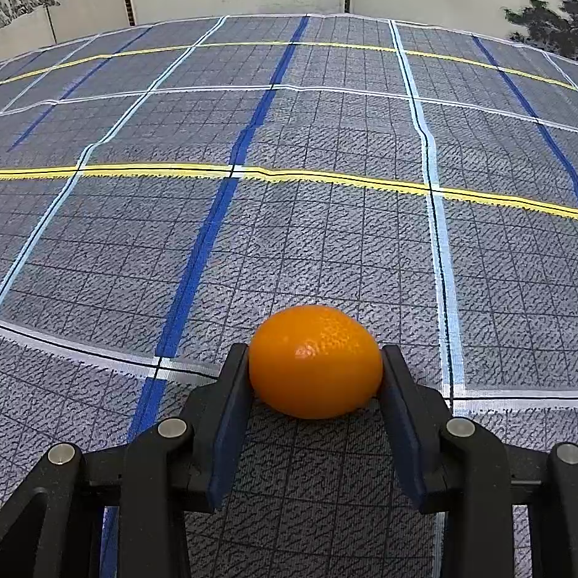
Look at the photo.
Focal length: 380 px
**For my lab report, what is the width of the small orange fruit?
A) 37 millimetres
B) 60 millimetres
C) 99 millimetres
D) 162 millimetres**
A)

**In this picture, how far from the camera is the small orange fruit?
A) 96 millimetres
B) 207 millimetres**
A)

